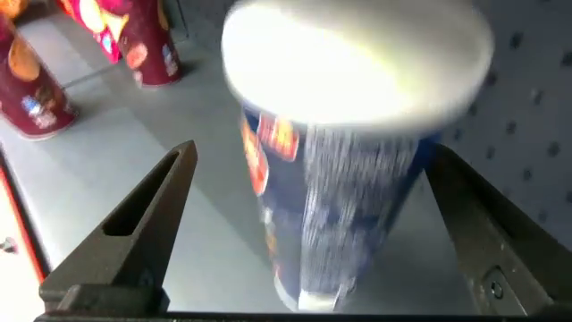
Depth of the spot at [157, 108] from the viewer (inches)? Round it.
14 in
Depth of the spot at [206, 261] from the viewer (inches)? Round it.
10 in
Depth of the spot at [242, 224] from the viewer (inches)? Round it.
11 in
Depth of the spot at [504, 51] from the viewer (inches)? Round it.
7 in
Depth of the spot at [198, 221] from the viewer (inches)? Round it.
11 in
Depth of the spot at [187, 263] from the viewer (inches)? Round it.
10 in
